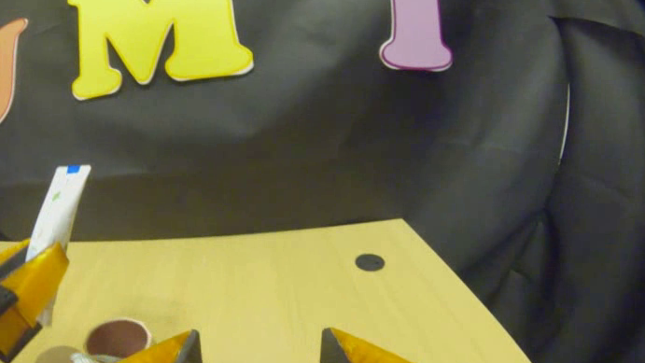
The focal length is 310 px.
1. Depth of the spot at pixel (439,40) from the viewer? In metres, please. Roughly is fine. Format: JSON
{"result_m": 0.46}
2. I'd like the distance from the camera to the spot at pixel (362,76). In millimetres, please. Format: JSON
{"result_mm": 472}
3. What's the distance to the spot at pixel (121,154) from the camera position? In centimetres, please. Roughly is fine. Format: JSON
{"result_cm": 44}
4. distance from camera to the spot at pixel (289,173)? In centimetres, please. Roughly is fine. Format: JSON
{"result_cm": 52}
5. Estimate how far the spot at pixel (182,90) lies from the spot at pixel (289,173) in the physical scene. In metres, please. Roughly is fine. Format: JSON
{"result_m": 0.25}
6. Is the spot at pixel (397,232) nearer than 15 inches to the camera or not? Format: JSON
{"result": false}
